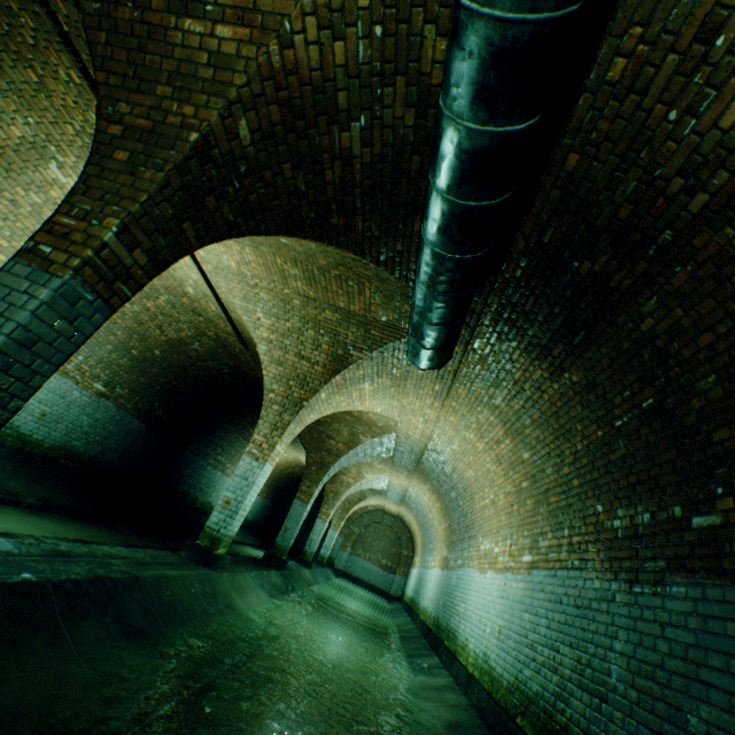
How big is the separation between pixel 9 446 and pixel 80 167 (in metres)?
5.59

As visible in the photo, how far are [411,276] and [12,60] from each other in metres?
5.40

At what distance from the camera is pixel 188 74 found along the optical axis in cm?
271

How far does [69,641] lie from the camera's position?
266cm

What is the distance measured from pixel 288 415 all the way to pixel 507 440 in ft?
13.2

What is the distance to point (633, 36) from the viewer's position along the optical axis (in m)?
2.26

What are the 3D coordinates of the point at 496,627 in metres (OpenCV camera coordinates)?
(2.02, 4.06, 5.74)

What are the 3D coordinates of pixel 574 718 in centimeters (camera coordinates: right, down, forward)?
(184, 311, 325)

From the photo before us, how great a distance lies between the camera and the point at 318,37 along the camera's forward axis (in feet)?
8.48

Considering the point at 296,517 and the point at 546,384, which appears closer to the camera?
the point at 546,384

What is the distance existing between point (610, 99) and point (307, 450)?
10.8 meters

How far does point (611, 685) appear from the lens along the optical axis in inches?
116

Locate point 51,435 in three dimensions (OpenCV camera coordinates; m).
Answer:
(-6.95, 1.50, 8.08)

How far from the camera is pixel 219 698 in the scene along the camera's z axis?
338cm

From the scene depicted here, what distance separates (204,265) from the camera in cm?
674

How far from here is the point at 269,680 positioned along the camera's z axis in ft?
13.9

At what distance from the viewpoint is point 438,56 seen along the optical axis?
274cm

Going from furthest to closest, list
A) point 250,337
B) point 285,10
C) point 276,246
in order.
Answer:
point 250,337 > point 276,246 > point 285,10

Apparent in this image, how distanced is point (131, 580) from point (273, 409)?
370cm

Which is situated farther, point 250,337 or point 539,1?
point 250,337

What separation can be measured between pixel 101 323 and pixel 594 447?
4.89m

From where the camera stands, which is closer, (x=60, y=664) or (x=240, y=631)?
(x=60, y=664)

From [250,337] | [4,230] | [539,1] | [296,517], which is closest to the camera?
[539,1]
